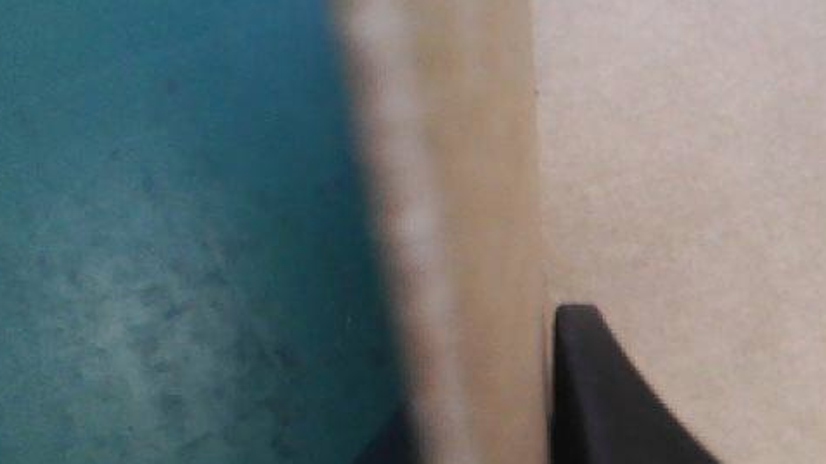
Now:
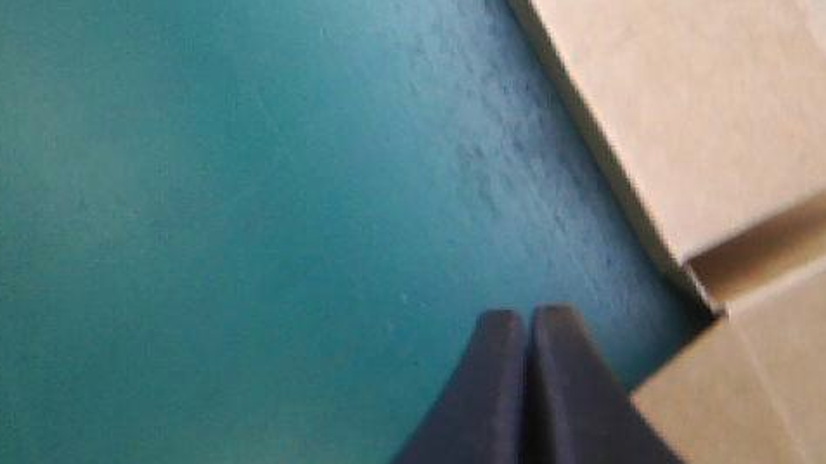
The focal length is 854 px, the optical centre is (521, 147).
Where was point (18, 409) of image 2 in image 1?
out of view
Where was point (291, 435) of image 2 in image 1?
out of view
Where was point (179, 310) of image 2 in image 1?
out of view
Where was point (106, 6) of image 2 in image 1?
out of view
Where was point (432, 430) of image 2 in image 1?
on the gripper
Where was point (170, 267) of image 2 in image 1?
out of view
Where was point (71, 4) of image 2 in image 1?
out of view
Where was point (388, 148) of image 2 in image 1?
[68, 327]
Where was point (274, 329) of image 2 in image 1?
out of view
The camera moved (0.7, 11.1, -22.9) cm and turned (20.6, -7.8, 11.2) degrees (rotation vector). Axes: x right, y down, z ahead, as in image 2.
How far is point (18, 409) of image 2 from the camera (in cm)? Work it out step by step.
Same point in image 1: out of view, so can't triangulate
Depth ~ 37.5 cm
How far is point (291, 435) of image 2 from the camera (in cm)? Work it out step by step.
Same point in image 1: out of view, so can't triangulate
Depth ~ 36.3 cm
